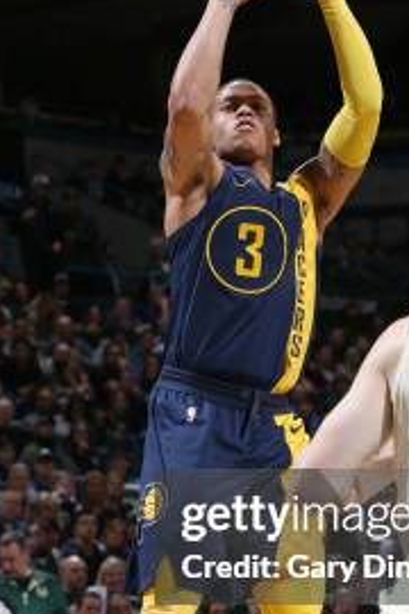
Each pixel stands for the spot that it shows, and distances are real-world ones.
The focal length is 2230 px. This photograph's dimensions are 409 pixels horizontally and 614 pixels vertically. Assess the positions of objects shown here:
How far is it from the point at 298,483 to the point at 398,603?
399 millimetres

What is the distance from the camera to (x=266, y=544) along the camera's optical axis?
6.67 m

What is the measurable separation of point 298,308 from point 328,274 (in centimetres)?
2150

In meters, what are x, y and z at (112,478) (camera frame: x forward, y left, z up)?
(17.32, 0.71, -1.33)

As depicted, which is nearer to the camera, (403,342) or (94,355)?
(403,342)

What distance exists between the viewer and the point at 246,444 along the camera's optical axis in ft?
22.1

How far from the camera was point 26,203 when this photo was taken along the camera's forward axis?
2630 cm

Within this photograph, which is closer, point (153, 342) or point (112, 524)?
point (112, 524)

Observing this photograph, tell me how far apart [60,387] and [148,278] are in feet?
17.9

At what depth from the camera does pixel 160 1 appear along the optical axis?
3155 centimetres

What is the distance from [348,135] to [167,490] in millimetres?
1390

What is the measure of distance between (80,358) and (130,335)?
6.14 feet

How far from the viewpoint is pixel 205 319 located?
682 cm

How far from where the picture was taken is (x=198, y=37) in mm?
6510

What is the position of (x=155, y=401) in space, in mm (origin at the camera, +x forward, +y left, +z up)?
(6834, 150, -289)

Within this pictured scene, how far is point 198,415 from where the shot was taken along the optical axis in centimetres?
676

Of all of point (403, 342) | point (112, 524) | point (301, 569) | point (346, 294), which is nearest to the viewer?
point (403, 342)

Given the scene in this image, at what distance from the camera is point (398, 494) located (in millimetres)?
4960

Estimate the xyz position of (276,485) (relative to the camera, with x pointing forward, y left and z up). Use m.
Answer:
(6.83, -0.22, -0.55)

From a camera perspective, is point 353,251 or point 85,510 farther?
point 353,251

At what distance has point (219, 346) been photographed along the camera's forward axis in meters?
6.83

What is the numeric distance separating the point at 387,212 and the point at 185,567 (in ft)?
83.1

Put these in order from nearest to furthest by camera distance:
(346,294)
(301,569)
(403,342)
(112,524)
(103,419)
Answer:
(403,342) → (301,569) → (112,524) → (103,419) → (346,294)
